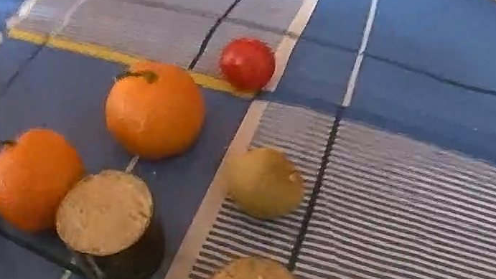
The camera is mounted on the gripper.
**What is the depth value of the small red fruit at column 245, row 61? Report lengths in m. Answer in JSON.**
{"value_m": 0.189}

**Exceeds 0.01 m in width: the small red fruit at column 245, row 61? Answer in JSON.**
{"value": true}

